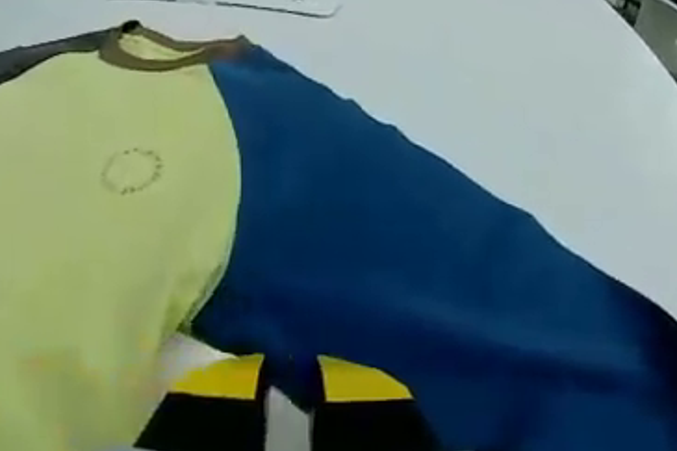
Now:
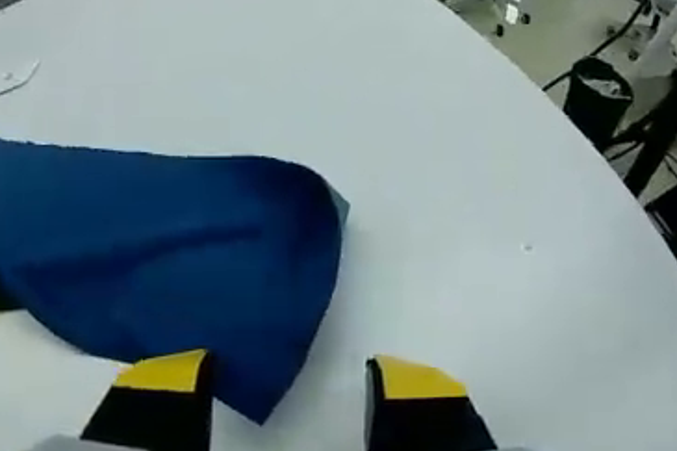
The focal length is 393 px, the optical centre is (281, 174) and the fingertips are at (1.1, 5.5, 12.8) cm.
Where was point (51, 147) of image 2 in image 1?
[381, 126]
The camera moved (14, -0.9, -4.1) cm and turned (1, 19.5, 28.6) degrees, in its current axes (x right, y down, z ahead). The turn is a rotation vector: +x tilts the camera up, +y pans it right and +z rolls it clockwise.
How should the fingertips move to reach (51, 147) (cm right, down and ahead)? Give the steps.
In image 1: (381, 126)
Lens distortion: too large to triangulate
Estimated depth ≈ 25.7 cm
Right of the camera ≈ -17.2 cm
Down from the camera ≈ -2.0 cm
Offset = (right, down, depth) - fingertips = (-17.2, -2.0, 25.7) - (1.1, 5.5, 12.8) = (-18.3, -7.5, 12.9) cm
Between the fingers? no
